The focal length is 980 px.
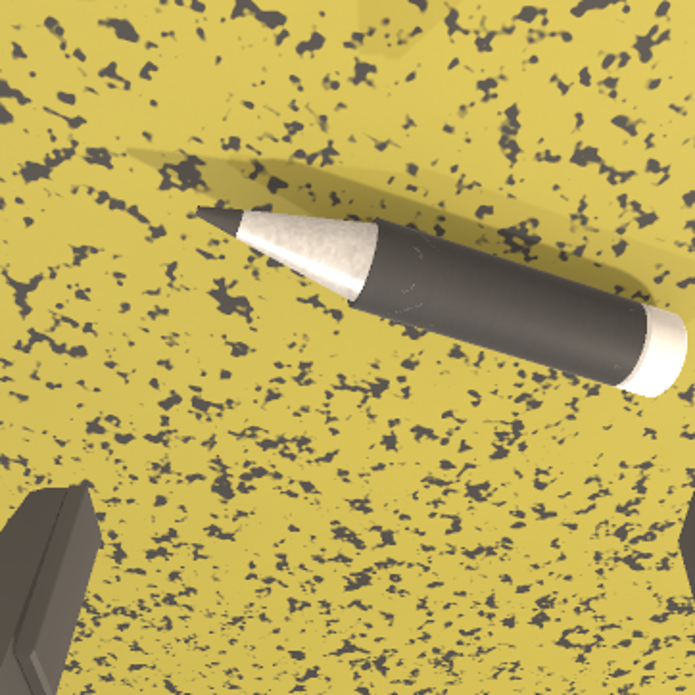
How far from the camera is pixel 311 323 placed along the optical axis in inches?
7.73

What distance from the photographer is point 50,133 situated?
6.68 inches

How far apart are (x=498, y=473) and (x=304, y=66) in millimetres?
108

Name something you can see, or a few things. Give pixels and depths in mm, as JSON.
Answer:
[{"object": "marker", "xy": [473, 296], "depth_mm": 170}]

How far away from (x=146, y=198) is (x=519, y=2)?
7.4 cm

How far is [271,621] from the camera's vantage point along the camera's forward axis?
0.270 m

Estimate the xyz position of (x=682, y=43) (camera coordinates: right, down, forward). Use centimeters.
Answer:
(5.3, -4.9, 15.3)

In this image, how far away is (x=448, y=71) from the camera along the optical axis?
0.158 meters

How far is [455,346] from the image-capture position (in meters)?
0.199

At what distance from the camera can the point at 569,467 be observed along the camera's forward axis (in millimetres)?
223

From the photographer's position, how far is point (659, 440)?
0.215 meters

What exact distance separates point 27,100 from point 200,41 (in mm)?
32

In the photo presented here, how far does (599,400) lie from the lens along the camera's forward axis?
207 mm

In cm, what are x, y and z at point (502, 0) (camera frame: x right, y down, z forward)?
(2.4, -5.4, 15.0)
